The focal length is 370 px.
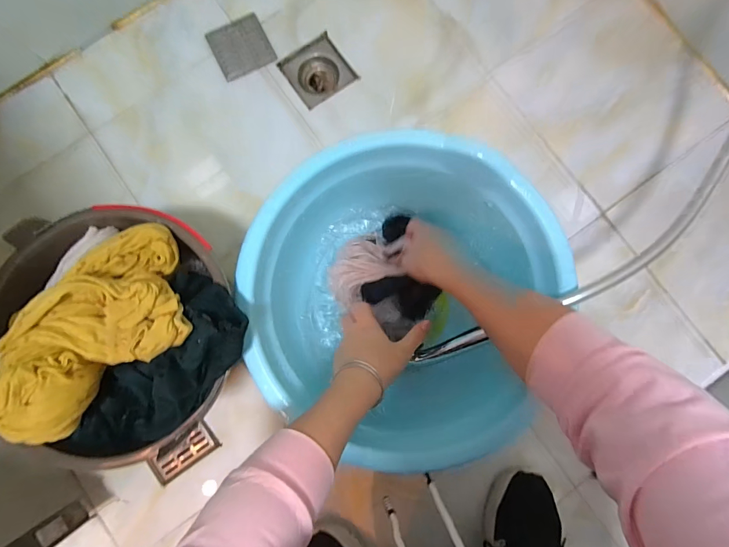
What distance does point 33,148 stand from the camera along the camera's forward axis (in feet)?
1.854

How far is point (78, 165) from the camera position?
0.573m

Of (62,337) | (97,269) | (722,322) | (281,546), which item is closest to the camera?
(281,546)

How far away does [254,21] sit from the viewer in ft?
1.951

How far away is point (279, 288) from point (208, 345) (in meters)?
0.134

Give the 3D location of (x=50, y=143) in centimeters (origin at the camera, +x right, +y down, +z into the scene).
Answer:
(-48.7, -20.2, 56.7)

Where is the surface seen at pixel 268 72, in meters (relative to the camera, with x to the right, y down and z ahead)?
(-0.157, -0.329, 0.599)

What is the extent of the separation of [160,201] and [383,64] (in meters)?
0.428

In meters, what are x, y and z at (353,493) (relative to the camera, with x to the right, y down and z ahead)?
(-0.017, 0.325, 0.540)

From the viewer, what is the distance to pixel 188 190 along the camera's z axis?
597mm

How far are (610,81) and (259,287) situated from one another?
0.648 meters

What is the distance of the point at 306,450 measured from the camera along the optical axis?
30.7 cm

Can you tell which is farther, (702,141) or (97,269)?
(702,141)

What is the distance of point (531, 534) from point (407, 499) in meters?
0.168

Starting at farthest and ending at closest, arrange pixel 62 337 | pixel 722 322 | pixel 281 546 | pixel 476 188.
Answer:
pixel 722 322
pixel 476 188
pixel 62 337
pixel 281 546

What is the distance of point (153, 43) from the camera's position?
1.893 feet

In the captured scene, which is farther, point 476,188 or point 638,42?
point 638,42

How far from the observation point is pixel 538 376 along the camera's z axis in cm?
30.3

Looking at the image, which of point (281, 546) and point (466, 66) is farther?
point (466, 66)

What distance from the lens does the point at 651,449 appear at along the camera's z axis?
0.218 meters

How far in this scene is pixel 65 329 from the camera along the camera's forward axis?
0.331m

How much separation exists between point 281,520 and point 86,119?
2.128 feet

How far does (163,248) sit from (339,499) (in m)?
0.427
